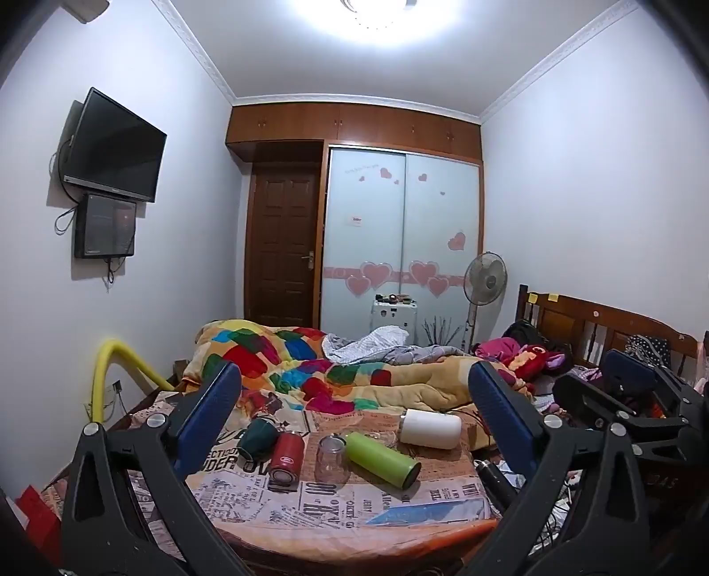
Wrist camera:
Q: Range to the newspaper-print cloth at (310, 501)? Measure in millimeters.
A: The newspaper-print cloth at (310, 501) sits 375 millimeters from the camera.
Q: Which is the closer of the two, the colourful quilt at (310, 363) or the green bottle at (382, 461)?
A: In this photo, of the colourful quilt at (310, 363) and the green bottle at (382, 461), the one closer to the camera is the green bottle.
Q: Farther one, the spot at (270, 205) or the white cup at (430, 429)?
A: Ranking the spot at (270, 205) and the white cup at (430, 429) by depth, the farther comes out as the spot at (270, 205).
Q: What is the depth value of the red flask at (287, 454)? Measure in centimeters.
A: The depth of the red flask at (287, 454) is 43.6 centimeters.
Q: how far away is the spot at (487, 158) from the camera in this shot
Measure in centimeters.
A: From the lens, the spot at (487, 158) is about 223.2 centimeters away.
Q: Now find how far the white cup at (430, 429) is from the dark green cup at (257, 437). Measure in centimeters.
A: Between the dark green cup at (257, 437) and the white cup at (430, 429), the distance is 36.6 centimeters.
